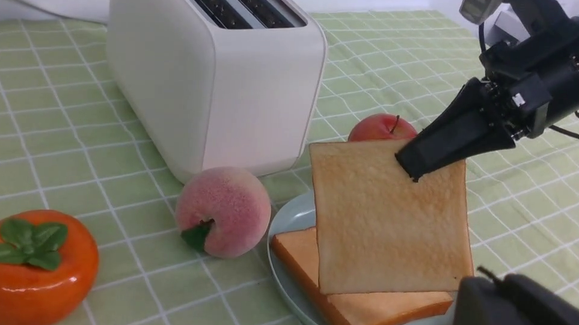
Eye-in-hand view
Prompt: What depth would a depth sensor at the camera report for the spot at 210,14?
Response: 48.2 centimeters

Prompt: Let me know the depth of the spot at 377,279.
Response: 38.1 centimeters

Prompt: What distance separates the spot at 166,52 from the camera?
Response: 45.0 centimeters

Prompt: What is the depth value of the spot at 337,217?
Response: 38.5 centimeters

